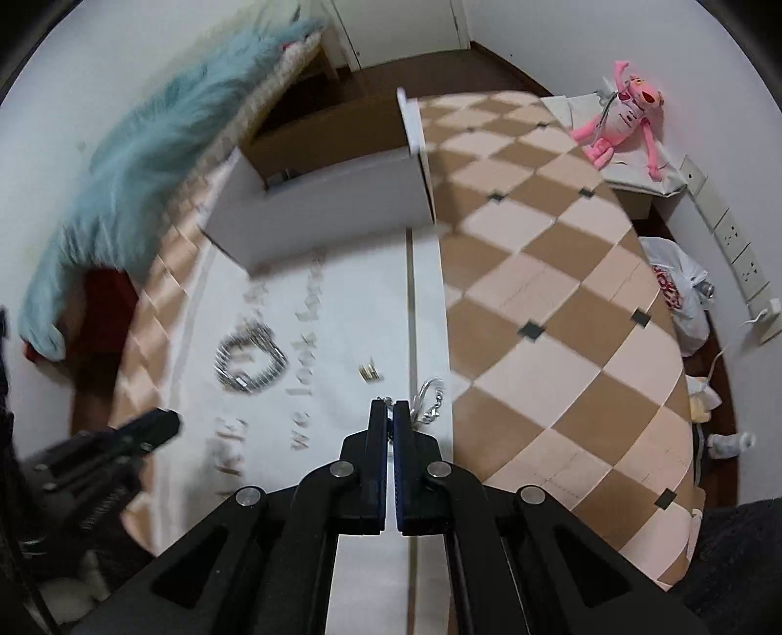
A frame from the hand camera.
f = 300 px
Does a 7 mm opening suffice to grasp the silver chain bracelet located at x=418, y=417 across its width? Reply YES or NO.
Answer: NO.
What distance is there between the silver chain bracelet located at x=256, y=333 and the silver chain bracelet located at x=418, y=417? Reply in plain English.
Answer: I get 146 mm.
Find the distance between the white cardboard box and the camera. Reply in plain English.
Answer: The camera is 174 mm from the white cardboard box.
